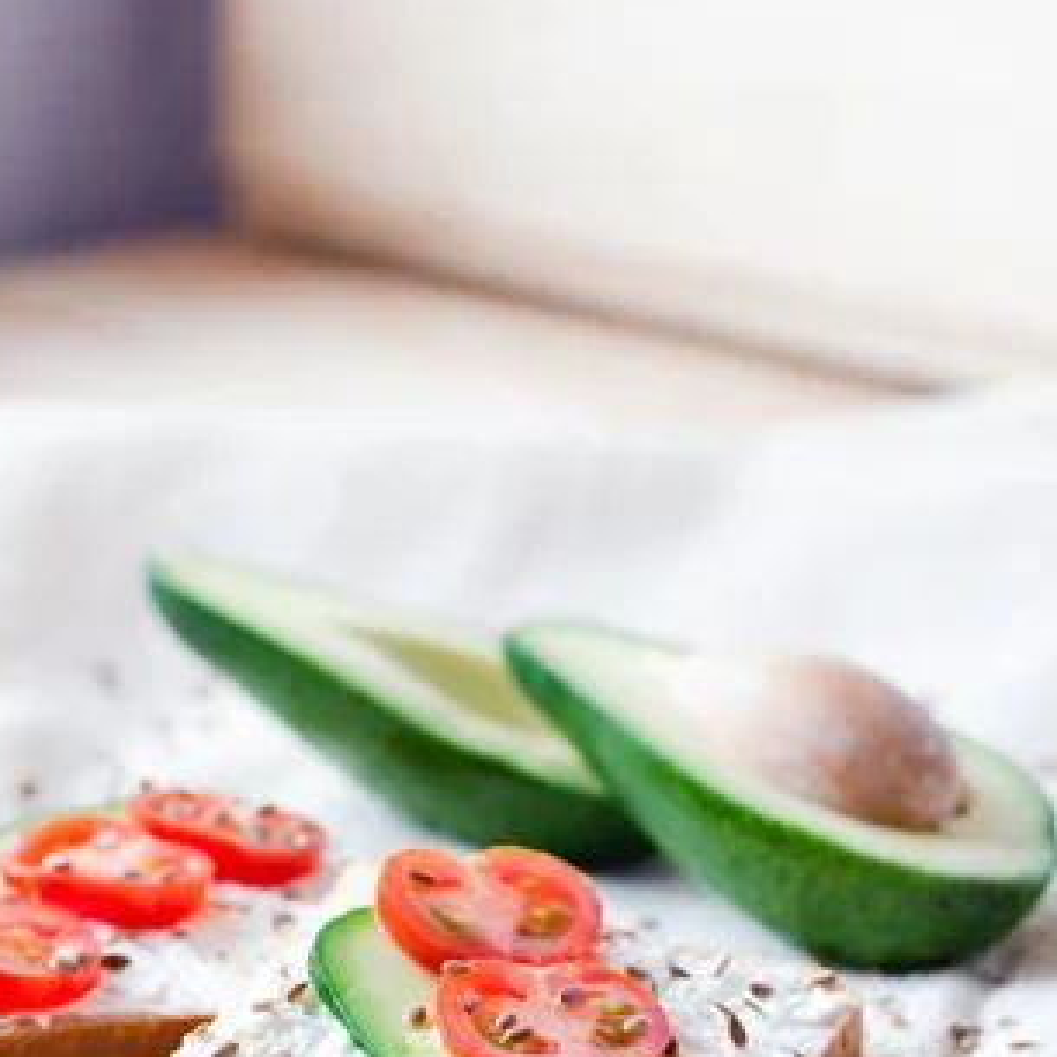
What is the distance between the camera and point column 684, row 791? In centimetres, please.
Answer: Approximately 70.2 centimetres.
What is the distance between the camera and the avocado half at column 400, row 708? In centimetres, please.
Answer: Approximately 74.2 centimetres.
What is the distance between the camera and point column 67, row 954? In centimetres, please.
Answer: Approximately 66.8 centimetres.
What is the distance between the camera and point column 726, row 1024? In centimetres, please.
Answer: Approximately 65.4 centimetres.
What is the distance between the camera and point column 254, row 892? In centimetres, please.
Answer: Approximately 71.2 centimetres.
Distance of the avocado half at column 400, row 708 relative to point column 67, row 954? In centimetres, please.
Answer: My estimate is 9.8 centimetres.
